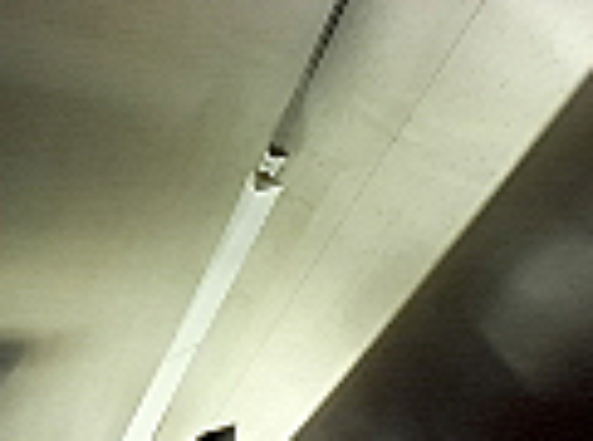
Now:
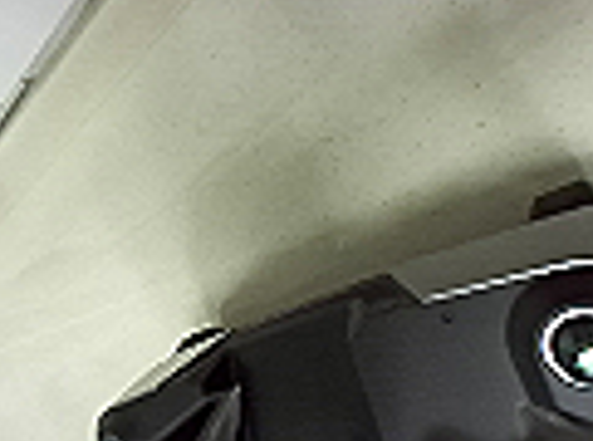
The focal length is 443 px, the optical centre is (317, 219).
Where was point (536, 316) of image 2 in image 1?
out of view
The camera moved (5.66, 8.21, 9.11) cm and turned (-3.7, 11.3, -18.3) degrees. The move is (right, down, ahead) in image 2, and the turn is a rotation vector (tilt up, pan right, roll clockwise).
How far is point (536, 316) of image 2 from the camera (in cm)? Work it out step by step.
Match in image 1: out of view, so can't triangulate
Estimated depth ~ 29.4 cm
